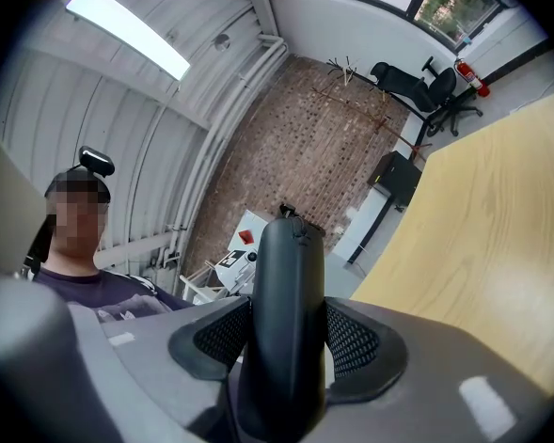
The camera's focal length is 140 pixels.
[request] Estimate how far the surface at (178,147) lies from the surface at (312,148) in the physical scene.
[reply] 185.1 cm or so.
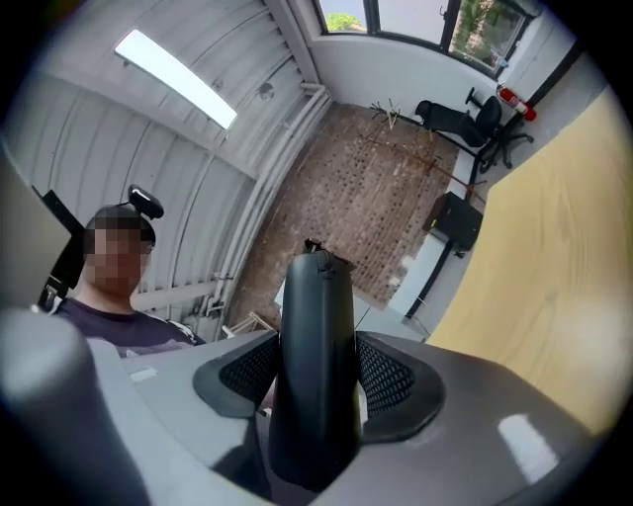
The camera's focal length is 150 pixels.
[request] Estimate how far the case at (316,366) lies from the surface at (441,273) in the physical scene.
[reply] 205.3 cm or so.
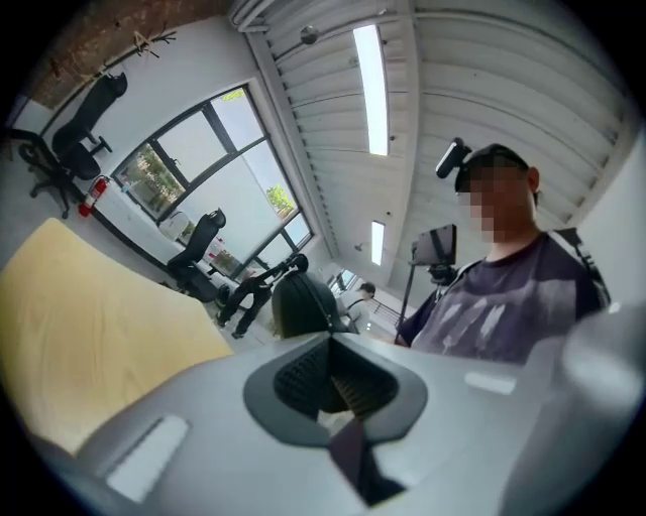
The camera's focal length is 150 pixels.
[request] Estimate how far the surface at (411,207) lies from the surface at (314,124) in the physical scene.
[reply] 182.0 cm or so.
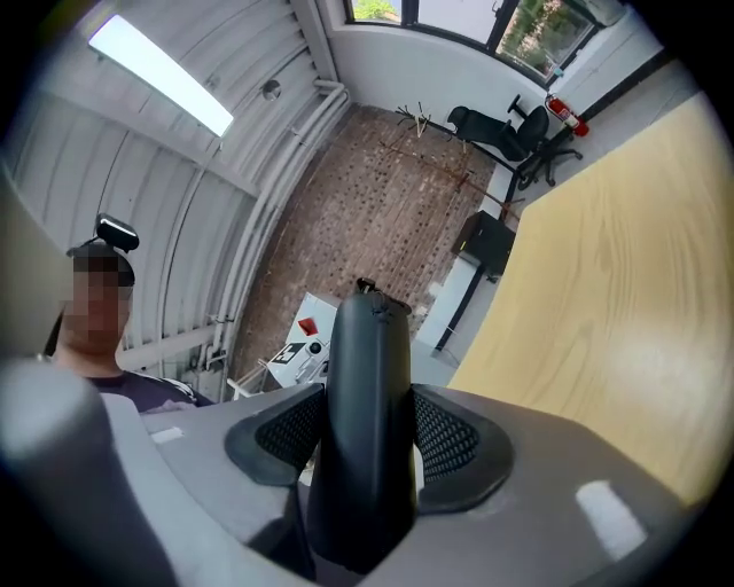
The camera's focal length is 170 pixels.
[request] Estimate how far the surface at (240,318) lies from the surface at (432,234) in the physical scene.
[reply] 269.0 cm or so.
